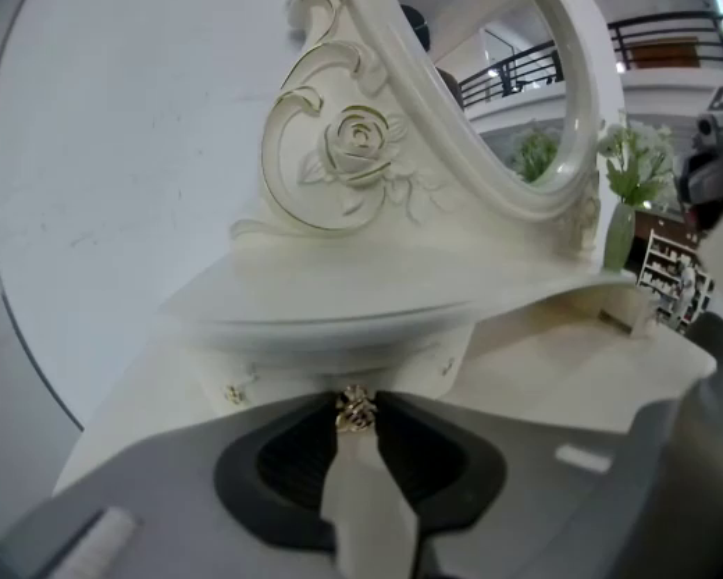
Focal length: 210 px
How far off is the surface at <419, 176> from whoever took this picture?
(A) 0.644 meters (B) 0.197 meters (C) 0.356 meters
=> B
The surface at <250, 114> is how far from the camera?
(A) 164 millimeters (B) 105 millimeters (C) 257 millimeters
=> A
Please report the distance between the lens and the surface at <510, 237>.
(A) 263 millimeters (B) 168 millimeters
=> A
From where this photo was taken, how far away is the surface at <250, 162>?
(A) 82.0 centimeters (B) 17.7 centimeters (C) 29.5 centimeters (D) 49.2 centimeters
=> B
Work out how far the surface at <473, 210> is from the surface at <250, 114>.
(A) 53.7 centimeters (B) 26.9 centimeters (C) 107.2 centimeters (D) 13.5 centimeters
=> B
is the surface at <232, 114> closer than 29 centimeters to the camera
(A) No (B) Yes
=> B
